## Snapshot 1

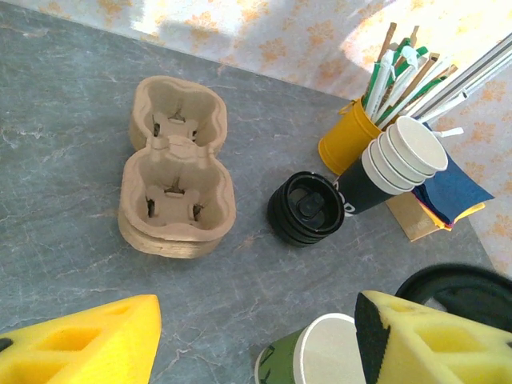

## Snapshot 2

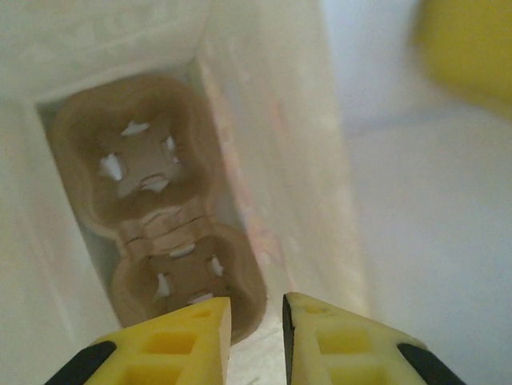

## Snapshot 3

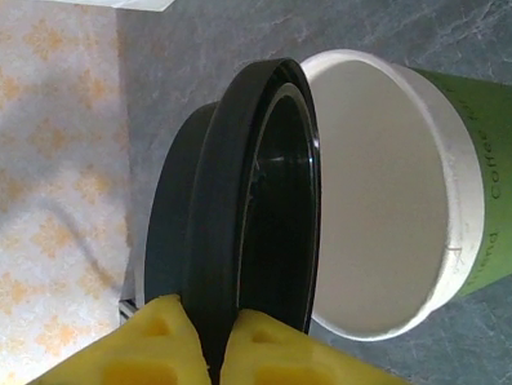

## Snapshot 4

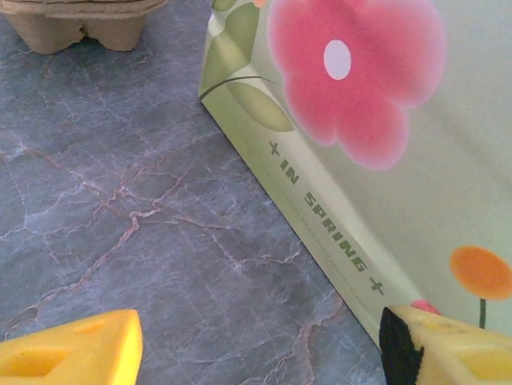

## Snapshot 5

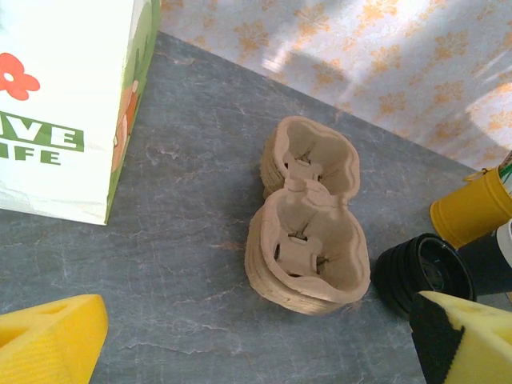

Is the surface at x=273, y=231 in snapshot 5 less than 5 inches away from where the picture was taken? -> no
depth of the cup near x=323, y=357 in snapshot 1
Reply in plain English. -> The cup near x=323, y=357 in snapshot 1 has a depth from the camera of 10.8 inches.
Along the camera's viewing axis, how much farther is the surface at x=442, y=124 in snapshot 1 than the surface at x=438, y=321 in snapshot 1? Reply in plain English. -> The range offset of the surface at x=442, y=124 in snapshot 1 beyond the surface at x=438, y=321 in snapshot 1 is 29.3 inches.
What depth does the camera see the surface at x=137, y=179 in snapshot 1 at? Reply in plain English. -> By my estimate, the surface at x=137, y=179 in snapshot 1 is 11.6 inches from the camera.
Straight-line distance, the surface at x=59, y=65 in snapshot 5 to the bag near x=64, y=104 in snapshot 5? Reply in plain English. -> The distance from the surface at x=59, y=65 in snapshot 5 to the bag near x=64, y=104 in snapshot 5 is 1.0 inches.
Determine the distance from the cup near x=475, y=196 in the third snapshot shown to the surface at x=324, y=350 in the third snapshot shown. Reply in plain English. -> A straight line from the cup near x=475, y=196 in the third snapshot shown to the surface at x=324, y=350 in the third snapshot shown would be 2.8 inches long.
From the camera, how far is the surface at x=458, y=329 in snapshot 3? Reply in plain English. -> By my estimate, the surface at x=458, y=329 in snapshot 3 is 10.1 inches from the camera.
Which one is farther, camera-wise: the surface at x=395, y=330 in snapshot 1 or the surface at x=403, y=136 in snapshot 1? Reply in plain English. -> Between the surface at x=395, y=330 in snapshot 1 and the surface at x=403, y=136 in snapshot 1, the one lying at greater depth is the surface at x=403, y=136 in snapshot 1.
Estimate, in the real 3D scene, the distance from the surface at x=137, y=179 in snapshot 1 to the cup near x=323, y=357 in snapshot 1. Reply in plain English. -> The 3D distance between the surface at x=137, y=179 in snapshot 1 and the cup near x=323, y=357 in snapshot 1 comes to 9.1 inches.
